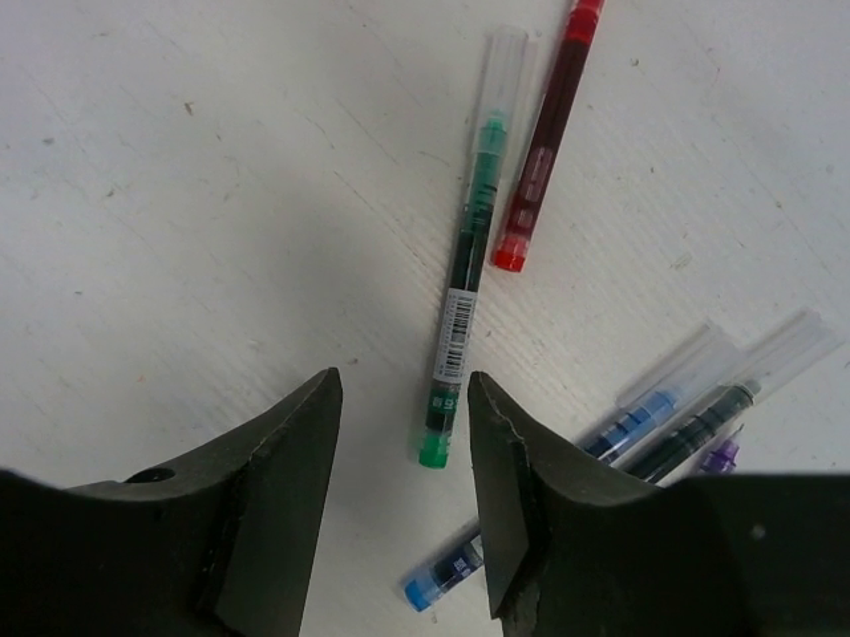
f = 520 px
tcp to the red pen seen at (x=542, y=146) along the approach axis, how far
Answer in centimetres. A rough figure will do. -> Looks like 7 cm.
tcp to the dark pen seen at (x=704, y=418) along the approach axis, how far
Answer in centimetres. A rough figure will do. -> Looks like 1 cm.
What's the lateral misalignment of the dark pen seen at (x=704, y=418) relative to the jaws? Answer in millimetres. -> My estimate is 105 mm right.
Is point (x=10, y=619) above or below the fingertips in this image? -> In the image, point (x=10, y=619) is below the fingertips.
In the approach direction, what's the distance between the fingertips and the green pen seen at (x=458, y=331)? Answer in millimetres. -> About 24 mm, forward only.
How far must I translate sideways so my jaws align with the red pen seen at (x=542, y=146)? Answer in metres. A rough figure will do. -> 0.04 m right to line up with the red pen seen at (x=542, y=146).
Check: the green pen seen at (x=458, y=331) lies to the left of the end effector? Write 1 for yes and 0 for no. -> 0
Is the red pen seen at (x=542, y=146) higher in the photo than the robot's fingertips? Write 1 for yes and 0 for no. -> 1.
